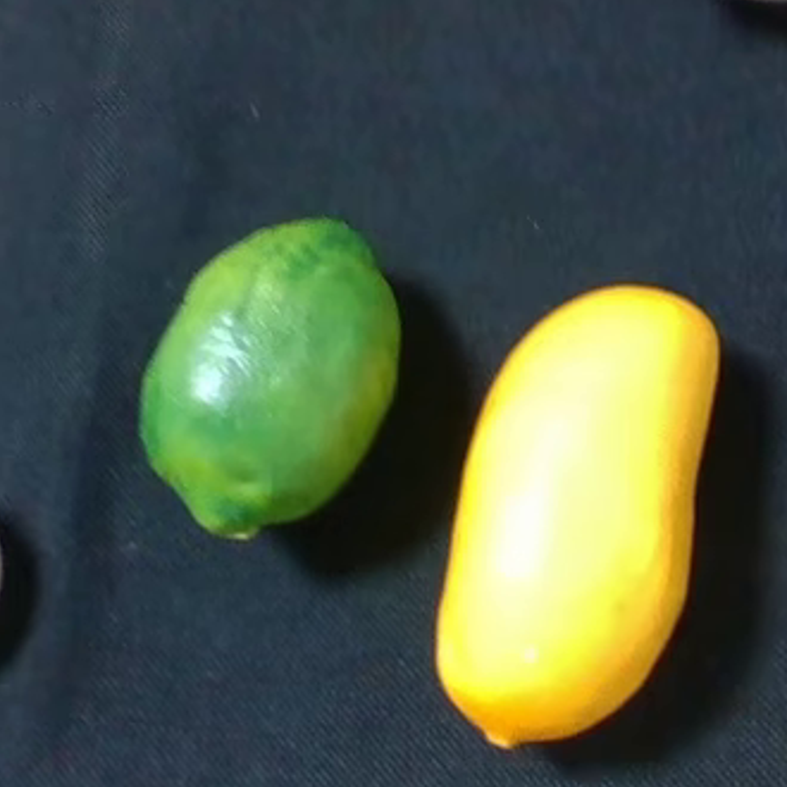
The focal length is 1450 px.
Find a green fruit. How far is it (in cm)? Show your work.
Pixel: (273, 366)
Opposite edges: (198, 518), (351, 230)
Size in the image = sqrt((351 - 198)^2 + (518 - 230)^2) = 326 px
Real size ≈ 8.7 cm
Distance from the camera = focal length * real size / size in the image = 1450 * 8.7 / 326 = 38.7 cm
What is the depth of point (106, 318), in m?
0.436
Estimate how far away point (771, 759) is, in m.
0.380
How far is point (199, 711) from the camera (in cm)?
40.9
